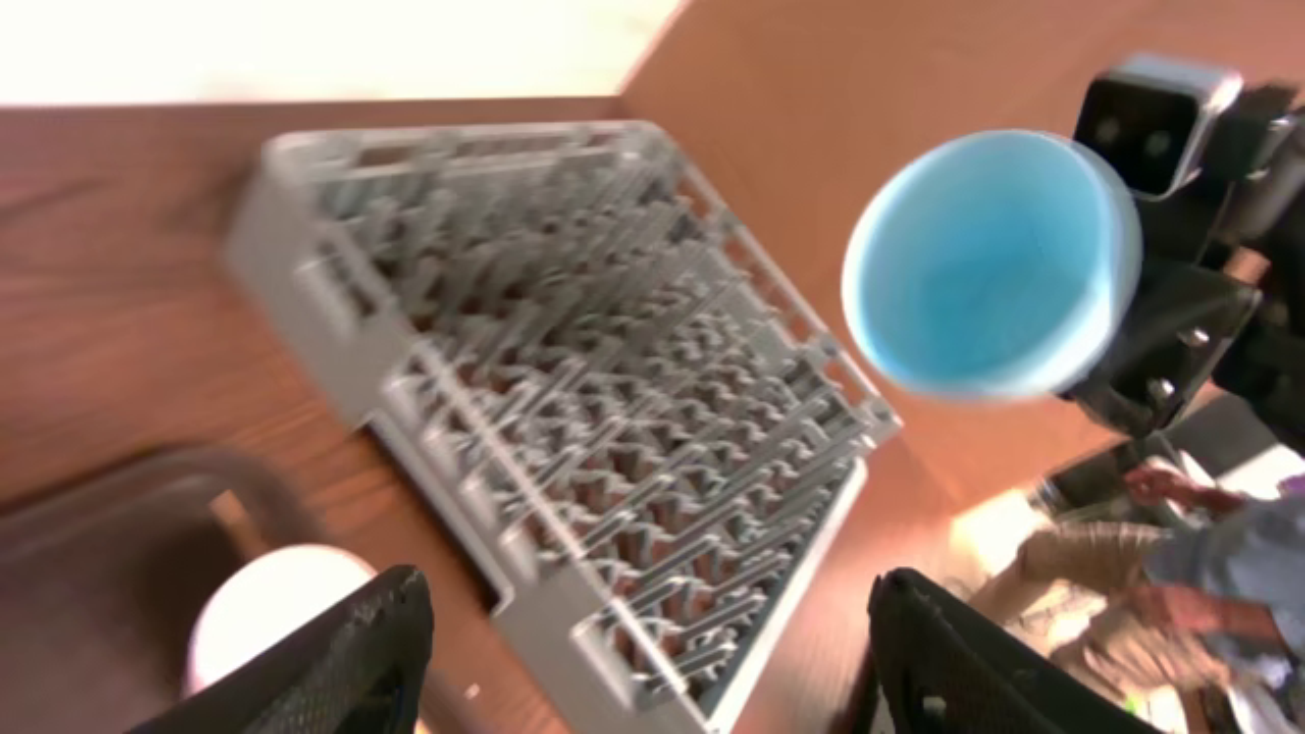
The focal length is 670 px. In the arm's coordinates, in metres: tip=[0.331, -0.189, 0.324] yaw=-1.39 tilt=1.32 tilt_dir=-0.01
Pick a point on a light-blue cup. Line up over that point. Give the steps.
Light-blue cup: at (994, 251)
Where the gripper would land: below the picture
Offset right in the picture: about 0.100 m
Offset up in the picture: about 0.128 m
Picture right, in the arm's axes = (cos(yaw), sin(yaw)) = (cos(-1.39), sin(-1.39)) = (0.180, -0.984)
Picture up, in the arm's axes = (-sin(yaw), cos(yaw)) = (0.984, 0.180)
Move = offset right * picture right + offset up * picture up = 0.100 * (0.180, -0.984) + 0.128 * (0.984, 0.180) = (0.144, -0.075) m
Target = tip + move = (0.331, -0.189) + (0.144, -0.075) = (0.475, -0.264) m
Distance to move = sqrt(0.144^2 + (-0.075)^2) = 0.162 m
Lined up before the move (within 0.02 m)? 0.162 >= 0.02, so no
